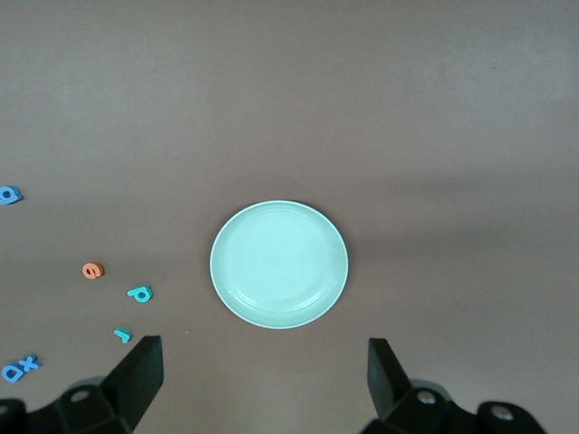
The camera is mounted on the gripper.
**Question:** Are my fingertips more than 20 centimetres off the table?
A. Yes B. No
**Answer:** A

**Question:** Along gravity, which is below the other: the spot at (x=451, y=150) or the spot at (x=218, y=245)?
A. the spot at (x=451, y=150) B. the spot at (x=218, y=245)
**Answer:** A

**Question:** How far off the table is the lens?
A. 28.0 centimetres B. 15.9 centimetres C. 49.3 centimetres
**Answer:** C

